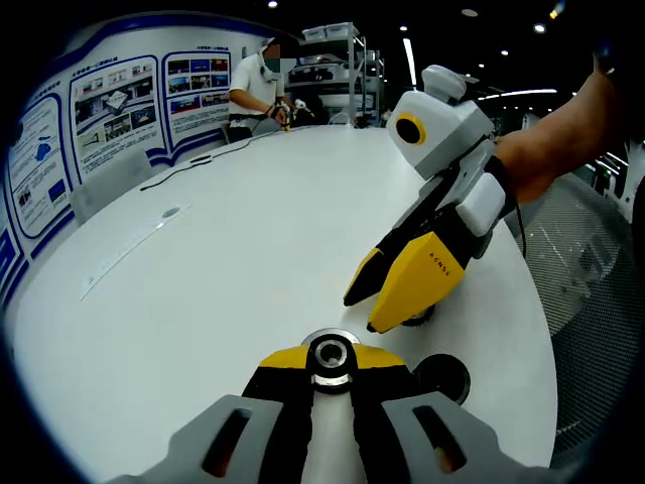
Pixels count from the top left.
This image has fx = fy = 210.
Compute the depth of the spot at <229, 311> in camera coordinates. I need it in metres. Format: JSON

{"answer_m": 0.167}

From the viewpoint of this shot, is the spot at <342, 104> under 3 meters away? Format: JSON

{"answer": true}

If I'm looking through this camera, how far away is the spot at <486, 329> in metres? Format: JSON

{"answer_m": 0.137}

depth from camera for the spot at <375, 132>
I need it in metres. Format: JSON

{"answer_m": 1.093}

